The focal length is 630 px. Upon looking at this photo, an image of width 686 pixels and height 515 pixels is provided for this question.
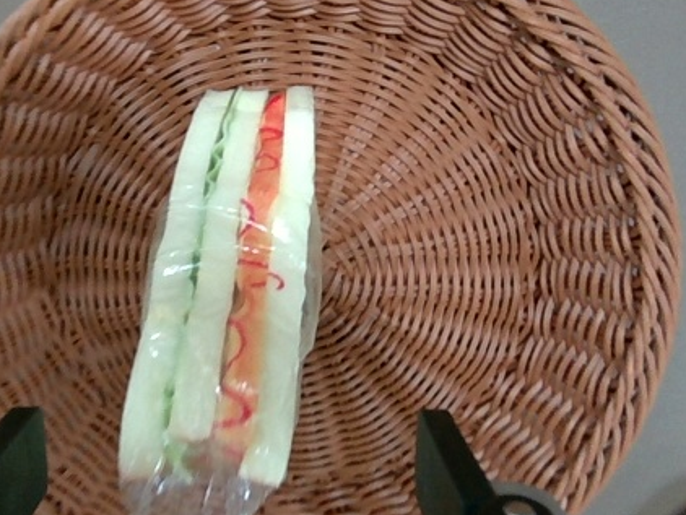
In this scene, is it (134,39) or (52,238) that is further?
(52,238)

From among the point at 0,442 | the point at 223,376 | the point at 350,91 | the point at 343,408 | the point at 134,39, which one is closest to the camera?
the point at 0,442

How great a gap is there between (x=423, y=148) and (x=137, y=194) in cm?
12.6

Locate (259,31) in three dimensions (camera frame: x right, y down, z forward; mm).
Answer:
(-35, -96, 260)

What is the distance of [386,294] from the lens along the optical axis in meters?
0.287

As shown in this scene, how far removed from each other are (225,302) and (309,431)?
0.418ft

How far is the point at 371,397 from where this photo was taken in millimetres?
299

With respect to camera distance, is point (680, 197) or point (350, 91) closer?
point (350, 91)

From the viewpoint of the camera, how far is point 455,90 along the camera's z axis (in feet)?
0.887

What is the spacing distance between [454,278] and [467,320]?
0.021 metres

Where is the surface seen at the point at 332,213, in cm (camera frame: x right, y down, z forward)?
(-0.5, -2.0, 27.8)

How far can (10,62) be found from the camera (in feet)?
0.699

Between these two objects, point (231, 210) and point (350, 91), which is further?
point (350, 91)

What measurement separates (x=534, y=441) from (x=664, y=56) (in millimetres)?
178

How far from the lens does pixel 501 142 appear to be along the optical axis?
0.276m

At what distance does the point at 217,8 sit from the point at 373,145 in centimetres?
8.7

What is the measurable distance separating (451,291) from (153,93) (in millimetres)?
157

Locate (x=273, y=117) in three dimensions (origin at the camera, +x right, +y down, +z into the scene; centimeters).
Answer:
(-2.6, -5.3, 23.4)

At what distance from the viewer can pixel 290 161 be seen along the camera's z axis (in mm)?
224

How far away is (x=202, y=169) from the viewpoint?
0.222 metres

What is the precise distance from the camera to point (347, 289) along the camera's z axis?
28.6cm

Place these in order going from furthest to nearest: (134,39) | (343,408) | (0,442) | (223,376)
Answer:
(343,408), (134,39), (223,376), (0,442)

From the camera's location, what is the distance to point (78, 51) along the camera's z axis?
230 mm
